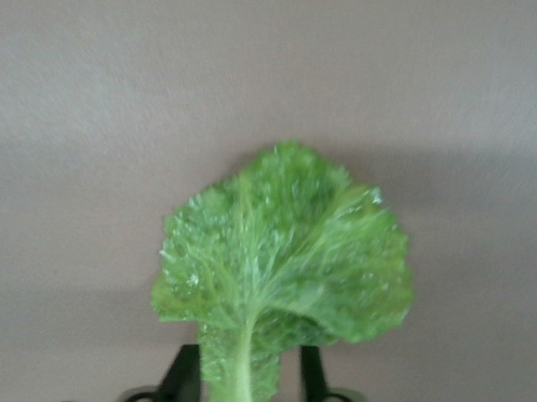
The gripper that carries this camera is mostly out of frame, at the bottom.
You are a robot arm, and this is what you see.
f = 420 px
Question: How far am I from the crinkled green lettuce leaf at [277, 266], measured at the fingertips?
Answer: Around 2.3 in to the crinkled green lettuce leaf.

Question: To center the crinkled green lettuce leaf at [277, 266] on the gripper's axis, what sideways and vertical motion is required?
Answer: The gripper should go 0.5 in to the right and 1.5 in up.

